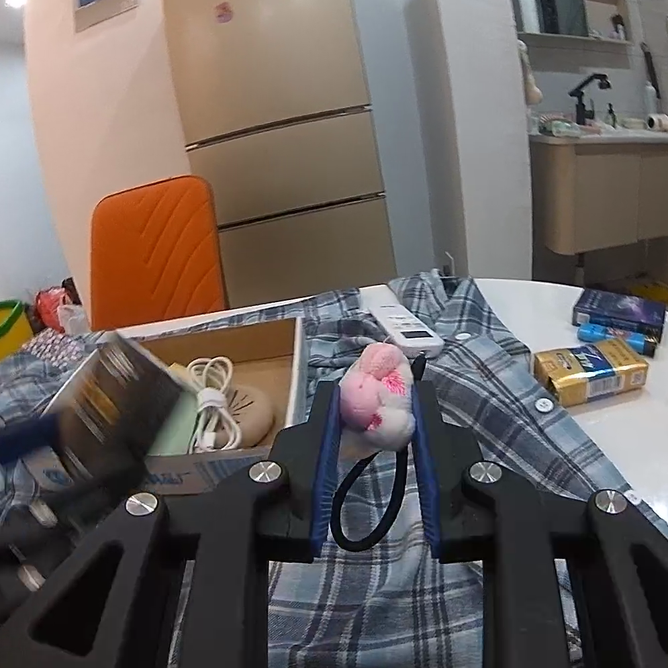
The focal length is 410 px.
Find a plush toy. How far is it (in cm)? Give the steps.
Pixel: (376, 386)
Opposite edges: (339, 400), (411, 399)
Size in pixels = sqrt((411 - 339)**2 + (400 - 399)**2) = 72 px
True size ~ 2.0 cm
Distance = focal length * true size / size in pixels = 410 * 2.0 / 72 = 11.4 cm
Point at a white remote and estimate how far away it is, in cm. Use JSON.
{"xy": [407, 331], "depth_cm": 35.8}
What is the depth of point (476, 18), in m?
1.024
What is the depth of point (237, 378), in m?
0.376
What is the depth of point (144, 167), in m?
1.470
